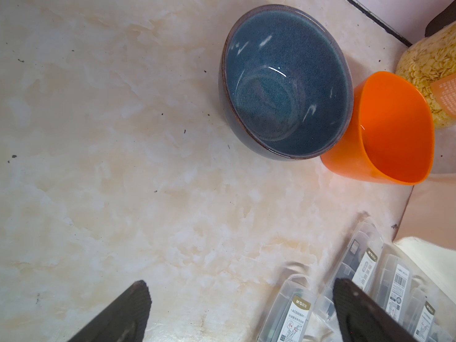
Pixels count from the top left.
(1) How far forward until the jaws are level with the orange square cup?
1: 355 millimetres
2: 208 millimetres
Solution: 2
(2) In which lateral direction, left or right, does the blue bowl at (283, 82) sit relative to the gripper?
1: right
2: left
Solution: 1
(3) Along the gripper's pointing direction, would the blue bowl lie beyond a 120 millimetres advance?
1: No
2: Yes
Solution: 2
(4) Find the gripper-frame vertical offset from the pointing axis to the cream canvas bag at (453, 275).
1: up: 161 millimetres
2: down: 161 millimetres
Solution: 2
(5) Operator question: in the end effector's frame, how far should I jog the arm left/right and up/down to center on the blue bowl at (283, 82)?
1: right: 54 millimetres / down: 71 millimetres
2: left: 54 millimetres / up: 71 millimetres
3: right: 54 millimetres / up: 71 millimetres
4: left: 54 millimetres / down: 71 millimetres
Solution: 3
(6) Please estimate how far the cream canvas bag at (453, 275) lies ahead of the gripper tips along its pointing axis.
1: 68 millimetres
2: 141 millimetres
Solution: 2
